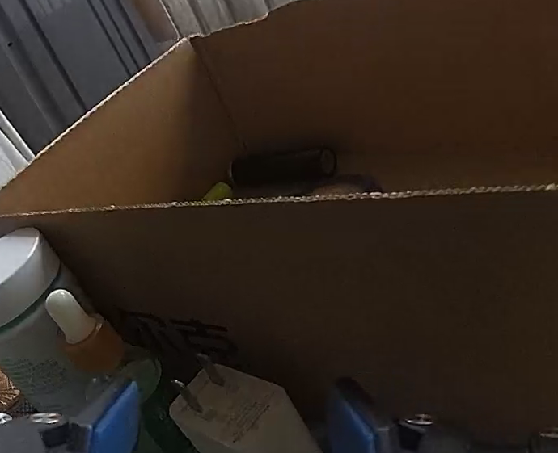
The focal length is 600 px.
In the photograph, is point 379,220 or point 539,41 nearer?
point 379,220

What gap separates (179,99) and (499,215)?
34.5 cm

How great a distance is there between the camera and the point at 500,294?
135mm

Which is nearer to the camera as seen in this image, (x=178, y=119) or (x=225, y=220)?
(x=225, y=220)

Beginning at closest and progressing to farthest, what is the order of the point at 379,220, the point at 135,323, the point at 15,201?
the point at 379,220, the point at 135,323, the point at 15,201

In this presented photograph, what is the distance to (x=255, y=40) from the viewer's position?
16.94 inches

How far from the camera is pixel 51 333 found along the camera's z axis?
22.9cm

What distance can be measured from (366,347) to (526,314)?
5.6 centimetres

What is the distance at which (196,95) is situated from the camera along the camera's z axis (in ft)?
1.478

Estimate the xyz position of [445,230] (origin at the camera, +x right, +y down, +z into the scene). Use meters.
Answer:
(0.037, 0.001, 0.132)

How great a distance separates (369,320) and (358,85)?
0.272 meters

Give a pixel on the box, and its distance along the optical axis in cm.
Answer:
[425, 287], 14.8 cm

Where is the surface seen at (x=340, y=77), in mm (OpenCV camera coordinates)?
(43, -104, 414)

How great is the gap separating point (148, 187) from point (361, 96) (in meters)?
0.159

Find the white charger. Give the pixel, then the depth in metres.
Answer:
[251,441], 0.189 metres

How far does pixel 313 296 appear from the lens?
180 millimetres

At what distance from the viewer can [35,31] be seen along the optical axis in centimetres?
120.8

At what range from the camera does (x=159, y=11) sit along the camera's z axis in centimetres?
149.2

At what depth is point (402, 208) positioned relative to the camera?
0.445 feet
